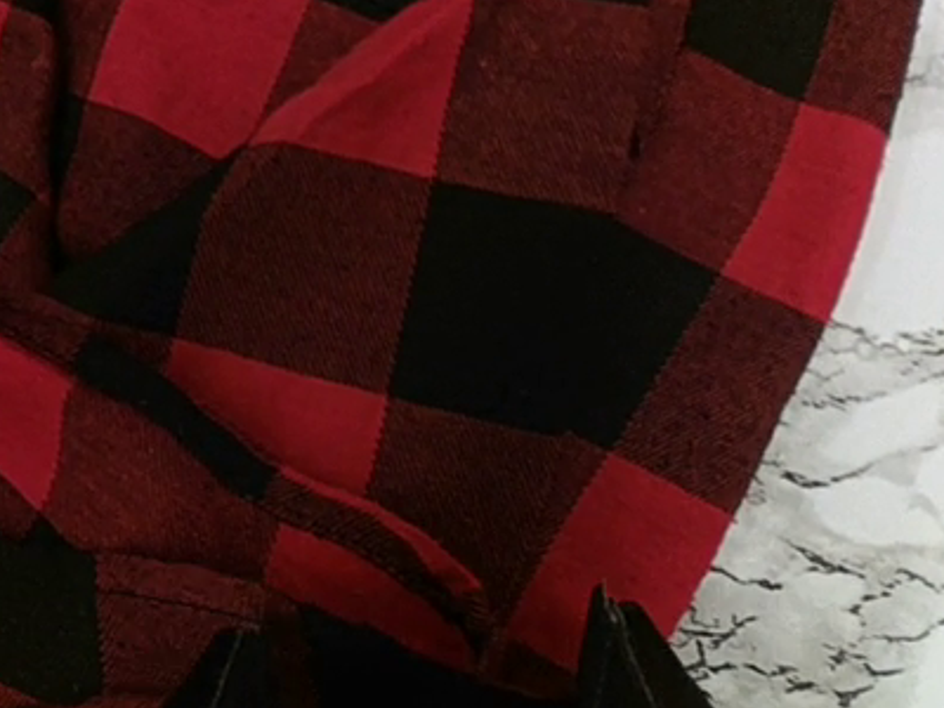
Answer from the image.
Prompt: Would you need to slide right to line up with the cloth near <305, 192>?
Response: no

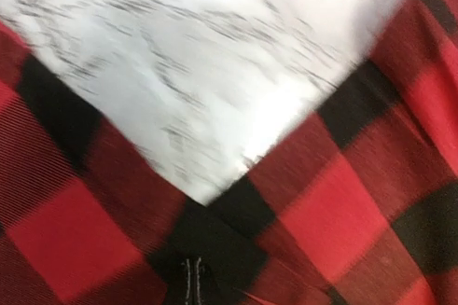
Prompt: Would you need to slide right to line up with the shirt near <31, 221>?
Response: no

